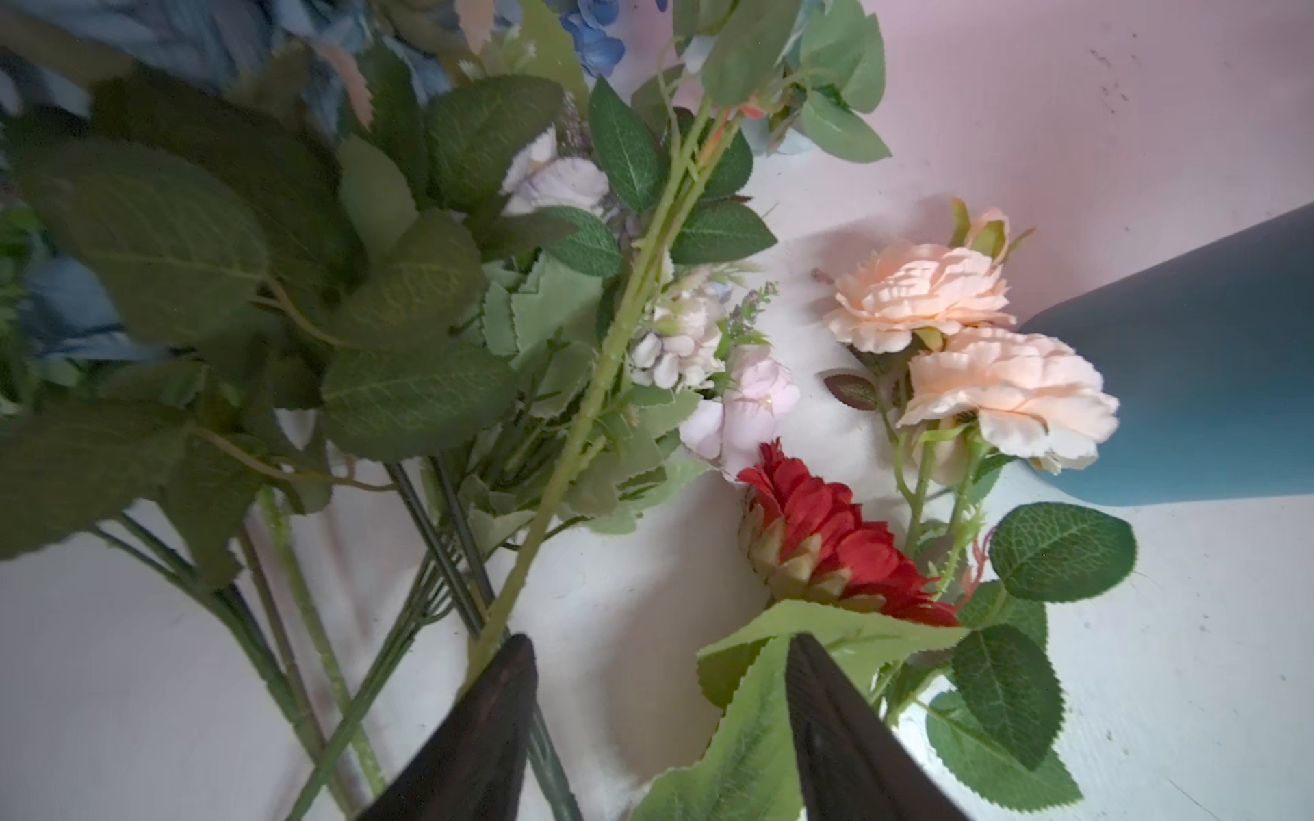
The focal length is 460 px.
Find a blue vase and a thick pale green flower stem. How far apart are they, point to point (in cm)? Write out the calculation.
Blue vase: at (1197, 334), depth ≈ 15.9 cm
Thick pale green flower stem: at (695, 163), depth ≈ 16.2 cm
Gap in the image plane ≈ 18.3 cm
Depth gap = 16.2 - 15.9 = 0.3 cm
Total distance = sqrt(gap in the image plane^2 + depth gap^2) = sqrt(18.3^2 + 0.3^2) = 18.3 cm
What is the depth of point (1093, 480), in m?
0.209
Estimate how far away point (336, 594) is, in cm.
19.3
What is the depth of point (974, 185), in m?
0.275
